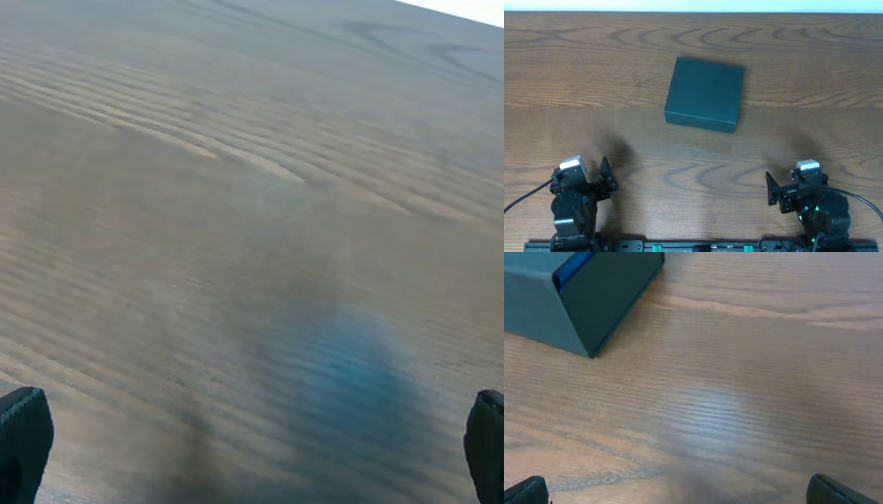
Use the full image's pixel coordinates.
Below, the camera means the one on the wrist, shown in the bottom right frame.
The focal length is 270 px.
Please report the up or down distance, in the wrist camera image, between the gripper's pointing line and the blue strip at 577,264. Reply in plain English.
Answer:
0.081 m up.
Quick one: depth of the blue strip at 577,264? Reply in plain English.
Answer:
Maybe 0.206 m.
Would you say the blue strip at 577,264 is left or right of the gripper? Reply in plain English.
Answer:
Pretty sure it's left.
